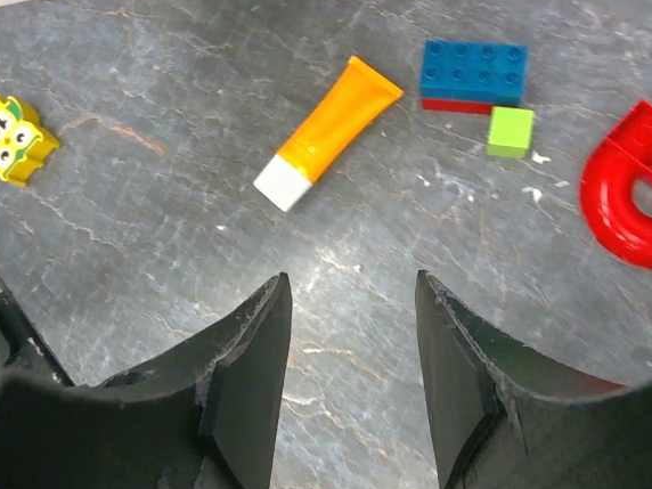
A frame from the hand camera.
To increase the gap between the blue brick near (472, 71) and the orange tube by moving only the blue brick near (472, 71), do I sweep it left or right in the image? Right.
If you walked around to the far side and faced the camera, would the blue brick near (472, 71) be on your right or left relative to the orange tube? Left.
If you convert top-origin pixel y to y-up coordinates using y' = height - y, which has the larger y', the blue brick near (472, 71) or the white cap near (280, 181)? The blue brick.
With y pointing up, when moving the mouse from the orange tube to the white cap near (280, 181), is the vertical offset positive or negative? Negative.
